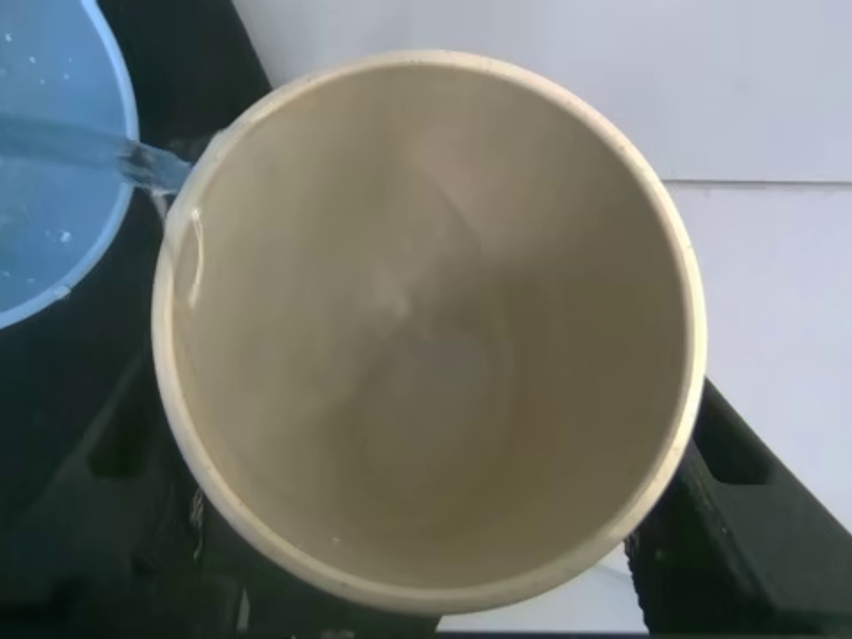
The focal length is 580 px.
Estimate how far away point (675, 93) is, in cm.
23.1
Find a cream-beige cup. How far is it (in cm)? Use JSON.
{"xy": [432, 325], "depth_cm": 12.2}
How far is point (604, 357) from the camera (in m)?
0.09
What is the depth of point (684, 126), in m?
0.24
